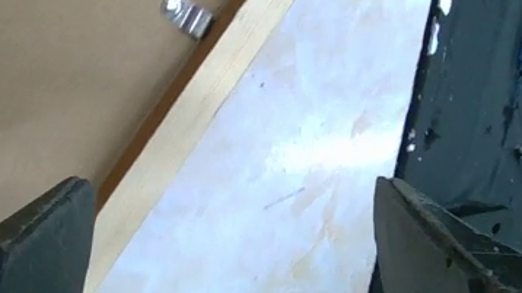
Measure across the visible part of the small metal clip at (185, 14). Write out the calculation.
Actual size ≈ 1.6 cm
Edges: (164, 1), (207, 28)
Size in pixels = √((207 − 164)² + (28 − 1)²) = 51 px
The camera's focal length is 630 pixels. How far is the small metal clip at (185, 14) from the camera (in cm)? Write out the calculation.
Depth = focal length × actual size ÷ size in pixels = 630 × 1.6 ÷ 51 = 19.8 cm
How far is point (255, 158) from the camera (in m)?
0.232
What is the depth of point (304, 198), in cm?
25.2
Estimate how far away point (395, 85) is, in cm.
26.0
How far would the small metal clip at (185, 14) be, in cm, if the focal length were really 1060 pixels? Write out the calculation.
Depth = focal length × actual size ÷ size in pixels = 1060 × 1.6 ÷ 51 = 33.3 cm
